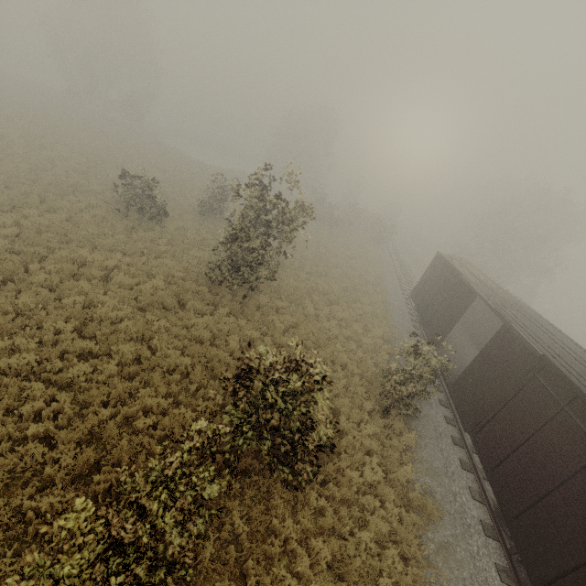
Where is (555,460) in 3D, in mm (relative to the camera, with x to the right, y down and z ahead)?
(6313, 4021, 7051)

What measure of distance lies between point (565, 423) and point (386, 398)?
5.46 m

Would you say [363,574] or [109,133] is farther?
[109,133]

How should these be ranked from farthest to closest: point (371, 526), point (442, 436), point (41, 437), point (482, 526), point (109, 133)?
point (109, 133), point (442, 436), point (482, 526), point (371, 526), point (41, 437)

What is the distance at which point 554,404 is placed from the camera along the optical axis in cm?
768

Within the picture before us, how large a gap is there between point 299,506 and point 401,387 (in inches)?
229

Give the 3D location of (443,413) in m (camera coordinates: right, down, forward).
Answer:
(6.45, 5.16, 12.55)

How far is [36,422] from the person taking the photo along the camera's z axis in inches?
279

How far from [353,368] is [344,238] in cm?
2666

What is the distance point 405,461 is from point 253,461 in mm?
5658

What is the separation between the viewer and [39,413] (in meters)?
7.29

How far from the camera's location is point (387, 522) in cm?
812

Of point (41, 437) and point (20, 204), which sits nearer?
point (41, 437)

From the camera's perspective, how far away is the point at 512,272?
112 ft

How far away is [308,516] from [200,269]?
41.7ft

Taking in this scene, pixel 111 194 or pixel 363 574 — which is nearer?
pixel 363 574

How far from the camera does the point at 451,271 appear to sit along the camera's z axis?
55.4ft

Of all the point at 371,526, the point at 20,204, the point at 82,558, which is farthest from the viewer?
the point at 20,204

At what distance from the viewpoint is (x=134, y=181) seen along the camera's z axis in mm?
17438
